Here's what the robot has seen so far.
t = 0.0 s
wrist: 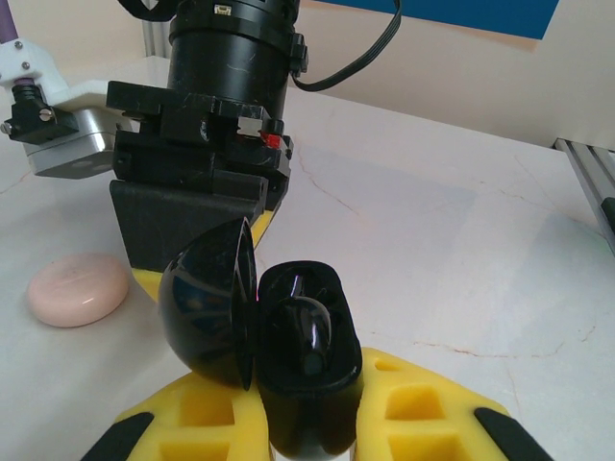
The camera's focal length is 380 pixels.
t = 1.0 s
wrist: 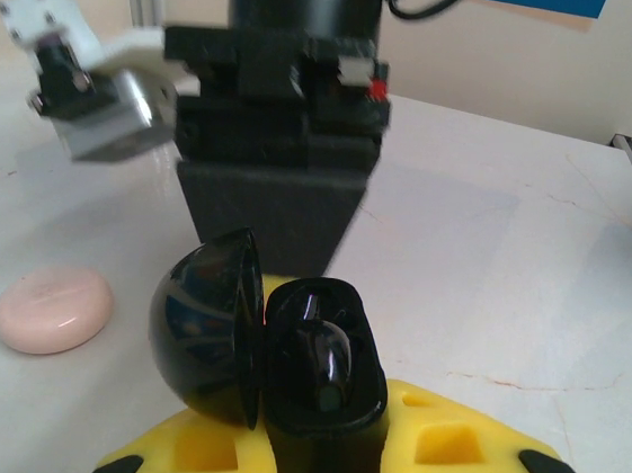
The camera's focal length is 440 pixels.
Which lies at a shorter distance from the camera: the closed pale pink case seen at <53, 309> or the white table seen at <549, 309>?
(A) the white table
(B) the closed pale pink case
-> (B)
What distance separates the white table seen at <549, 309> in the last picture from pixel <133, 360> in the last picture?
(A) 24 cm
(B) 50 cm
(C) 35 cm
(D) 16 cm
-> (A)
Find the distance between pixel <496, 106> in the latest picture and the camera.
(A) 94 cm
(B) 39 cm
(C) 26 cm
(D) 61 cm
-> (D)
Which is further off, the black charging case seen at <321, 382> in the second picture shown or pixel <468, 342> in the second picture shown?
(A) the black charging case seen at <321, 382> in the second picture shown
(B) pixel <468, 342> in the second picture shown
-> (B)
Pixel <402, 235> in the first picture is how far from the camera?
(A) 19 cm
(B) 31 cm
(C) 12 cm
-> (B)
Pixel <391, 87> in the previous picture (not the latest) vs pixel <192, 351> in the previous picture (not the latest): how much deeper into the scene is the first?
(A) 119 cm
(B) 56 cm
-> (B)
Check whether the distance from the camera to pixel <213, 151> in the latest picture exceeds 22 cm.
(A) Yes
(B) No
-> (B)
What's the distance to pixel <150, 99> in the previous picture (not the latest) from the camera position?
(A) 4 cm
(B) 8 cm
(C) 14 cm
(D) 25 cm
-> (C)
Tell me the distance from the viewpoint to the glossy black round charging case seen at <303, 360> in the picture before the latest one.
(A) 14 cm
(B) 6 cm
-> (B)
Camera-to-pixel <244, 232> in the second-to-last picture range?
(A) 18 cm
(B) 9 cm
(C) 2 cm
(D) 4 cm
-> (B)
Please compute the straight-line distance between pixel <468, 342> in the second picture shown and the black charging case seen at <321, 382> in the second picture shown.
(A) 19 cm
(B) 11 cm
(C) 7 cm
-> (A)
